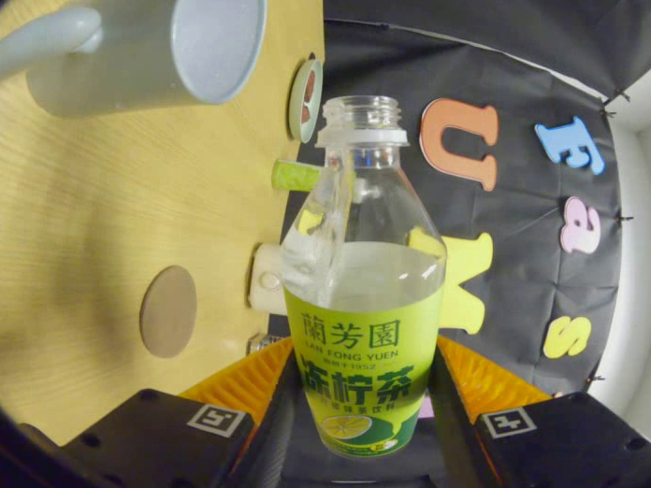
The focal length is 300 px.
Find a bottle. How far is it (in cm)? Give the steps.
Pixel: (363, 248)
Opposite edges: (282, 276), (443, 276)
Size in pixels = 443 - 282 = 161 px
Real size ~ 5.5 cm
Depth = focal length * real size / size in pixels = 300 * 5.5 / 161 = 10.2 cm
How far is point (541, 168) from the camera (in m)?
0.93
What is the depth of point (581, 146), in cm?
98.0
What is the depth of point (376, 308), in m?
0.09
